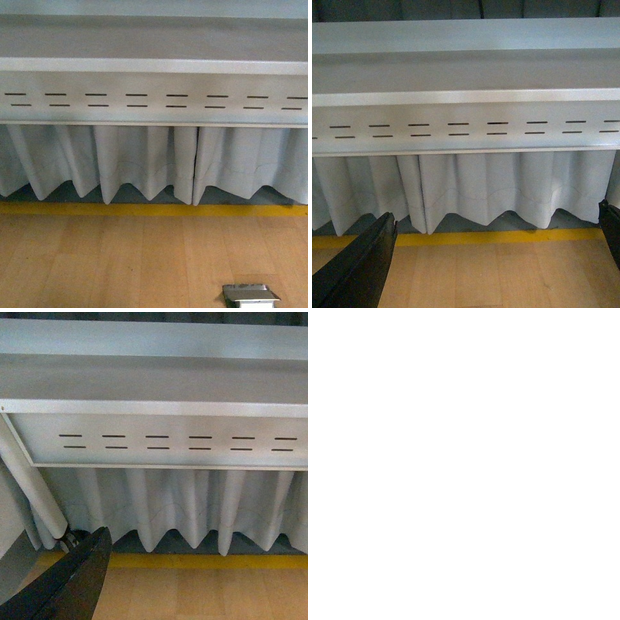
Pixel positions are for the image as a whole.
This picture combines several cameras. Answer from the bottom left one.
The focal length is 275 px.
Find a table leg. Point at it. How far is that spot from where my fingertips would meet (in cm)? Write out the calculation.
Where the fingertips would meet: at (215, 529), depth ≈ 10.2 cm
Table leg: at (27, 481), depth ≈ 56.9 cm
Forward = object depth - fingertip depth = 56.9 - 10.2 = 46.7 cm
Right of the fingertips ≈ -35.4 cm
Down from the fingertips ≈ 0.0 cm
Total distance = sqrt(forward^2 + right^2 + down^2) = sqrt(46.7^2 + (-35.4)^2 + 0.0^2) = 58.6 cm
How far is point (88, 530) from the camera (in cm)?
80.7
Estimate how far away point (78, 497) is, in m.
0.76
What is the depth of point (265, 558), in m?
0.81
